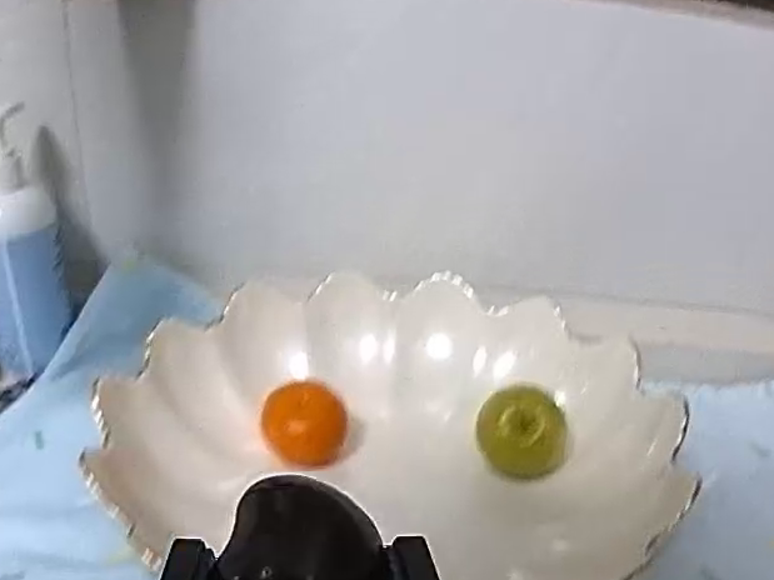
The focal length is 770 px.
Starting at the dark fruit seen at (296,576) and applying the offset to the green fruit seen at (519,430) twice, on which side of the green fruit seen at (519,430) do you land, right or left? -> Right
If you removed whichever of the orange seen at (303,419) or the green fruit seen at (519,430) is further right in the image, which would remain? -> The orange
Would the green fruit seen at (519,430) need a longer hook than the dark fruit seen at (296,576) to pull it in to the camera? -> Yes
